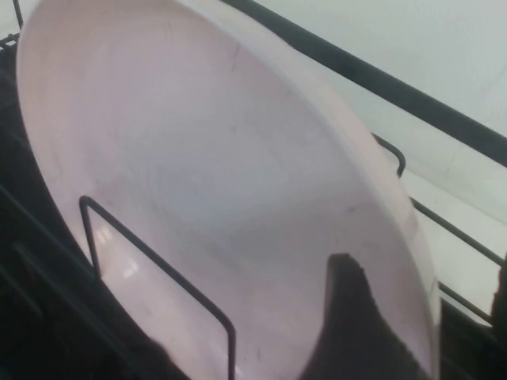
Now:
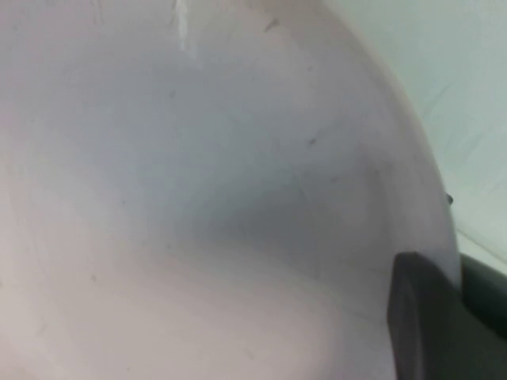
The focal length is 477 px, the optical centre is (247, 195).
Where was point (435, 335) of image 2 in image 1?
on the gripper
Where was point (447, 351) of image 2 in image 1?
on the gripper
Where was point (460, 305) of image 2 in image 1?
on the gripper
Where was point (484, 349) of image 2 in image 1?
on the gripper
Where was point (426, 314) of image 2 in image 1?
on the gripper
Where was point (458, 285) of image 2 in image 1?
on the gripper
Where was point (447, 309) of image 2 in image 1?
on the gripper
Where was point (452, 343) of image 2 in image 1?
on the gripper
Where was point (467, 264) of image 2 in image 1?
on the gripper
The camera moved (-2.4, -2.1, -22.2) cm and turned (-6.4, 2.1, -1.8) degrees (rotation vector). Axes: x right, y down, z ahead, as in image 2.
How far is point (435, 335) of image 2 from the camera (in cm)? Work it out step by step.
Same point in image 1: it moves with the camera, so can't triangulate
Estimated depth ≈ 7.7 cm
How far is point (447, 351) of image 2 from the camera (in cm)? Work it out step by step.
Same point in image 1: it moves with the camera, so can't triangulate
Estimated depth ≈ 7.1 cm
